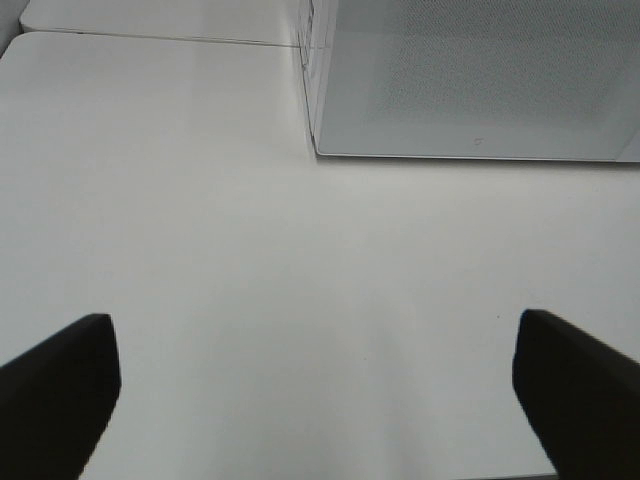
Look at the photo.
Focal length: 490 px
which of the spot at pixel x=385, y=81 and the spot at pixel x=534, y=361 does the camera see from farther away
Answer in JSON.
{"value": "spot at pixel x=385, y=81"}
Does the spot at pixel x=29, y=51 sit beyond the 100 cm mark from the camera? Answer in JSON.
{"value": false}
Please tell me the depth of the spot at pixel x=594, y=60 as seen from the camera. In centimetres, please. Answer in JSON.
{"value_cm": 45.3}
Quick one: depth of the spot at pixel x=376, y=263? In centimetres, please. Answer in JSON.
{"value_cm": 44.9}
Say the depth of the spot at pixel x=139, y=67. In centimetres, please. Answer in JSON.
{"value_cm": 60.5}
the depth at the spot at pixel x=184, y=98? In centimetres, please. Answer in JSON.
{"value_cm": 57.6}
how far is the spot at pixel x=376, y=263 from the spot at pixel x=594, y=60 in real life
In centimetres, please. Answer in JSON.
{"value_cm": 27.1}
